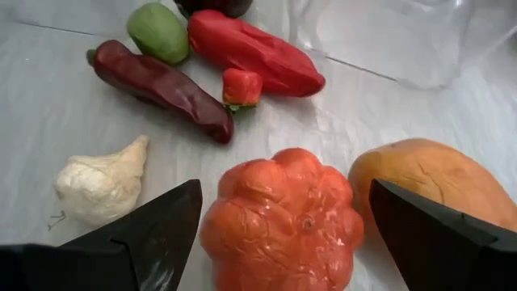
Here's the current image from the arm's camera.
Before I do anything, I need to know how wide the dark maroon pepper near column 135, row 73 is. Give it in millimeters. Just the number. 28
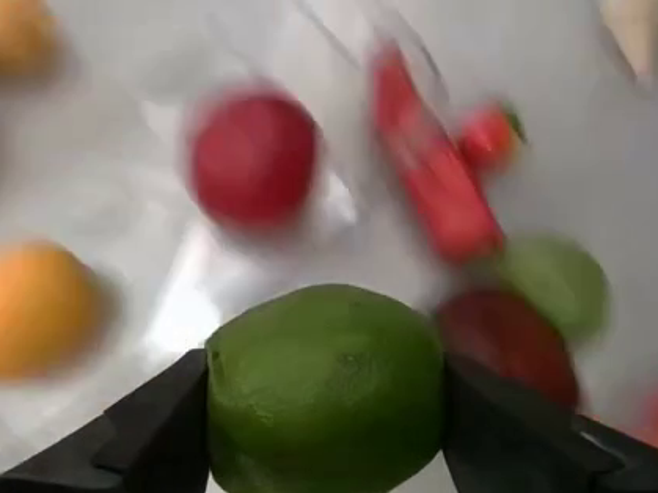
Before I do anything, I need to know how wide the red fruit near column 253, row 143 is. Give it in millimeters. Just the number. 59
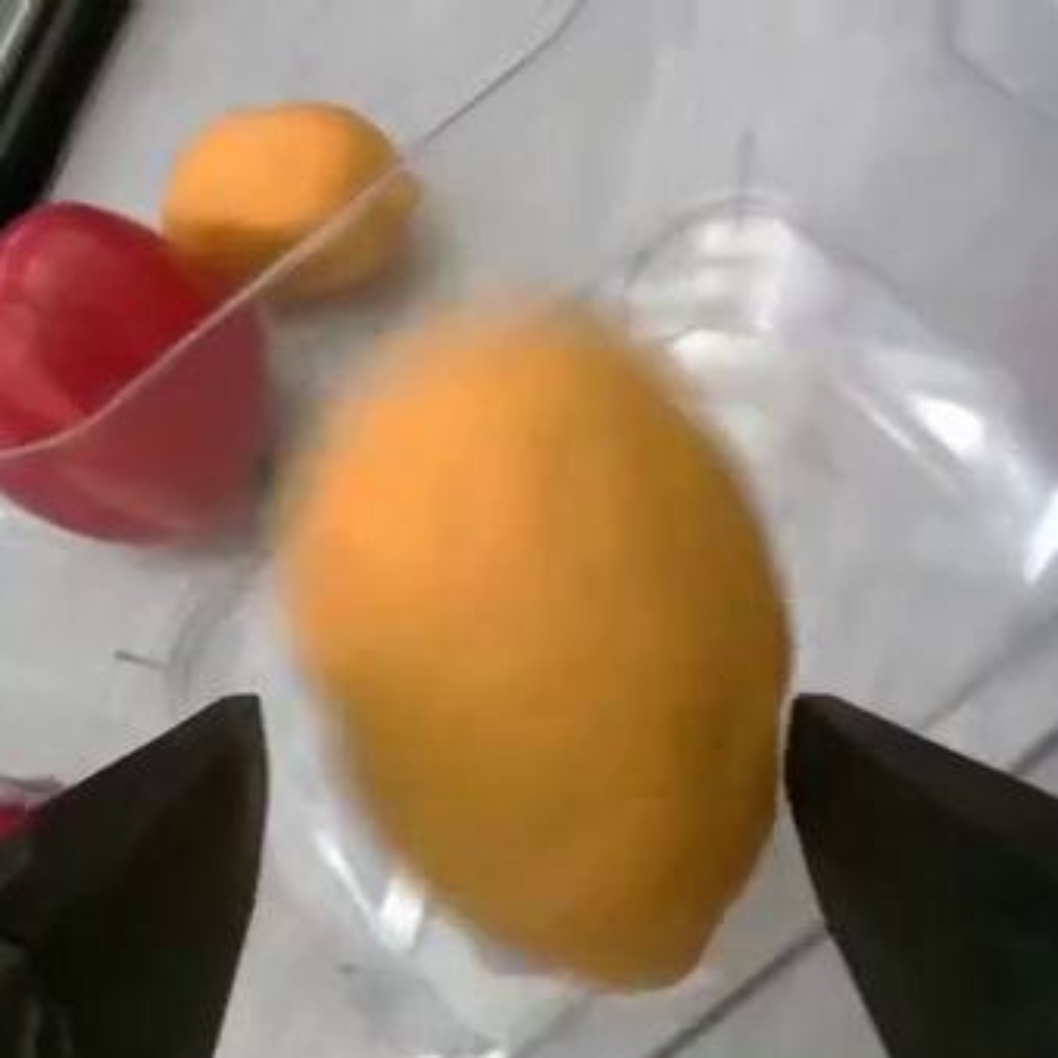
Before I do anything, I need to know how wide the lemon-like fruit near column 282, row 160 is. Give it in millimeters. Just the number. 45
